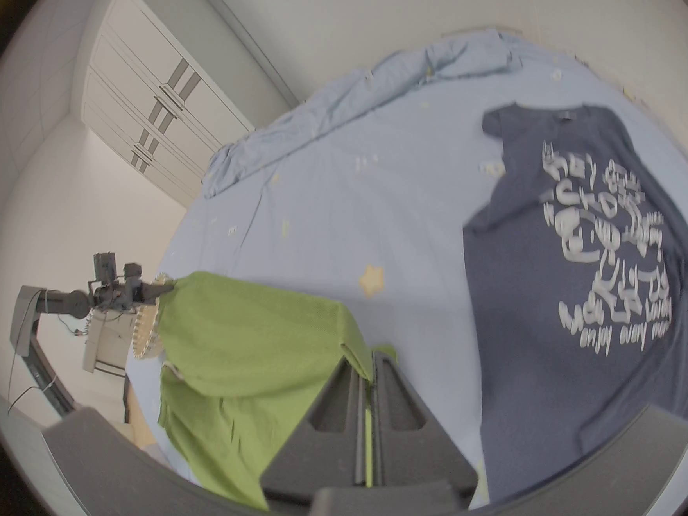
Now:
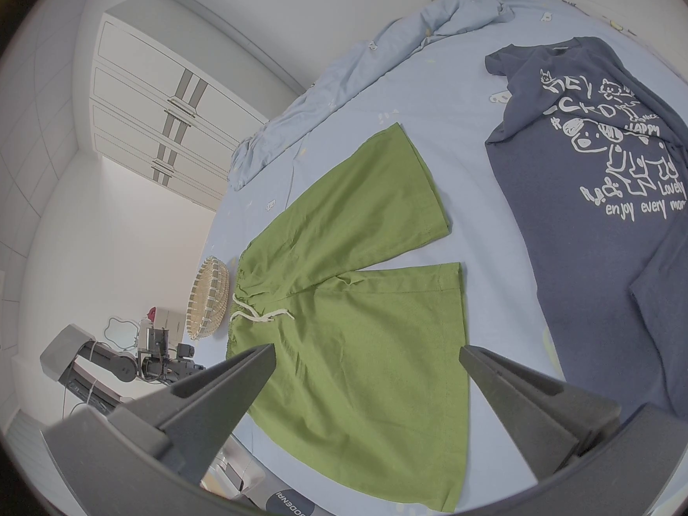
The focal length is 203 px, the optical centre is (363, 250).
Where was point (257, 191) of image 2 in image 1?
[223, 208]
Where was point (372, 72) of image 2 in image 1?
[362, 105]
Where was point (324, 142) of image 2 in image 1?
[296, 174]
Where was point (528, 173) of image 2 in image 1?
[505, 280]
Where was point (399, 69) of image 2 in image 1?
[390, 107]
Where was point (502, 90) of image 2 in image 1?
[495, 158]
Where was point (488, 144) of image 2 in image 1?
[466, 229]
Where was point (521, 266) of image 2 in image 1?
[470, 393]
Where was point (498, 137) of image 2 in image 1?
[480, 224]
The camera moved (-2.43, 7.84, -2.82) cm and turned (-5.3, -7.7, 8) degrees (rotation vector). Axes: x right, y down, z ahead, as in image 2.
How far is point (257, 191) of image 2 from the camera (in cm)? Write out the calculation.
Match in image 1: (223, 208)
Lens distortion: too large to triangulate
Depth by eye ~ 70.2 cm
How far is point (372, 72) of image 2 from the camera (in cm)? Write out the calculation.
Match in image 1: (362, 105)
Lens distortion: too large to triangulate
Depth by eye ~ 47.6 cm
